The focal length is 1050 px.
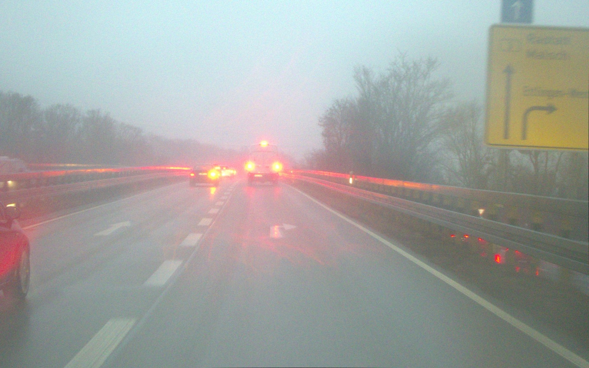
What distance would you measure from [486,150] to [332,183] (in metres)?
18.8

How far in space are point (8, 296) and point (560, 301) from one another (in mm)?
5935

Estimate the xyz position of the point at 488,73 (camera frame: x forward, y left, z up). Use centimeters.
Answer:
(1912, -356, 193)

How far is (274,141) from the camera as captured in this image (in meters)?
67.8

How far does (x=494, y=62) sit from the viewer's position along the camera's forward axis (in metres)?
19.1

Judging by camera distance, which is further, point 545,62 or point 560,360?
point 545,62

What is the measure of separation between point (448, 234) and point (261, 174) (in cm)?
4854

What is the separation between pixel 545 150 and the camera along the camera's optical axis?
18981 millimetres

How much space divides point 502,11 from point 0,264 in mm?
11741

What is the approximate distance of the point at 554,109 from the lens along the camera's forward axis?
747 inches

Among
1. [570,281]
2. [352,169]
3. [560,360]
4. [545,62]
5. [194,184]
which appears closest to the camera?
[560,360]

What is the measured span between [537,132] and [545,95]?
26.9 inches

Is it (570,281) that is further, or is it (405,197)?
(405,197)

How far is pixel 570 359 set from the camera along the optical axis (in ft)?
27.8

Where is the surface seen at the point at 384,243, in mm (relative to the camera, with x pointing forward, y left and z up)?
(19405, -1692, -1166)

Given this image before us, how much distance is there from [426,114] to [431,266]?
4.43 meters

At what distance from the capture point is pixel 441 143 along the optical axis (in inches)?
758

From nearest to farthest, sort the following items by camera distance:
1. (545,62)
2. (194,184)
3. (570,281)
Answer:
(570,281)
(545,62)
(194,184)

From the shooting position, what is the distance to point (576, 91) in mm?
18977

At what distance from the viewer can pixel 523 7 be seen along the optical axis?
19.0 meters

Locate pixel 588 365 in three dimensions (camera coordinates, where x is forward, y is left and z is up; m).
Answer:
(8.07, -2.27, -1.41)

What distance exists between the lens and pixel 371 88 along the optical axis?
19465 mm

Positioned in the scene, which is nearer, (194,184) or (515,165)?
(515,165)
